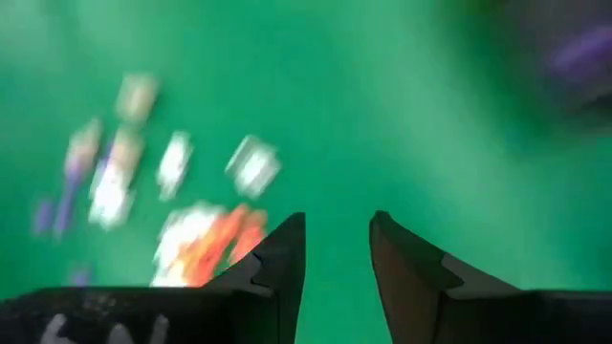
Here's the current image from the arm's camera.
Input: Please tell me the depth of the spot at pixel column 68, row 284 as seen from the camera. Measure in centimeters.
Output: 30
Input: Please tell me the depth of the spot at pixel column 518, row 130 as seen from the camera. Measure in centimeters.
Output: 18
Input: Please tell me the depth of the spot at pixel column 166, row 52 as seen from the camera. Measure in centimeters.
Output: 28
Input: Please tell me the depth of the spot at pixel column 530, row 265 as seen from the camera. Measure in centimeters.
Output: 17
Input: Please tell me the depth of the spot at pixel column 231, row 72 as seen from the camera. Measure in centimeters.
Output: 26
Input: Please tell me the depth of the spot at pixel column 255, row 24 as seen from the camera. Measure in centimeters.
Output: 26
